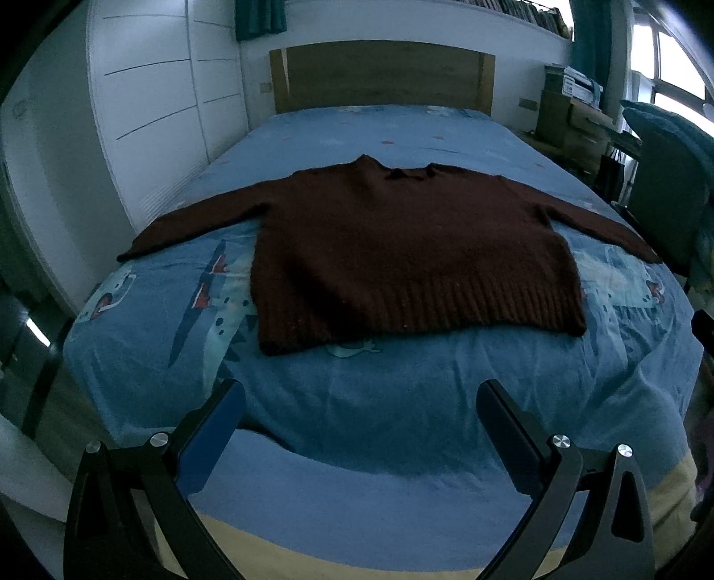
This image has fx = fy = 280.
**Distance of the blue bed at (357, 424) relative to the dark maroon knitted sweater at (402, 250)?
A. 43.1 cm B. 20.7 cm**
B

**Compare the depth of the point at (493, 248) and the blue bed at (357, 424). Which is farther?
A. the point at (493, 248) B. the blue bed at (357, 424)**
A

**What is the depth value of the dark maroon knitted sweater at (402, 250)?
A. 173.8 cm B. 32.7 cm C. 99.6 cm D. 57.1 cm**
B

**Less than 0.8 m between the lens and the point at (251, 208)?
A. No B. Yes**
B

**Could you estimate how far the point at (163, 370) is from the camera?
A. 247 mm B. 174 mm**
A

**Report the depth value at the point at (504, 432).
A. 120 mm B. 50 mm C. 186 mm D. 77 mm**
D

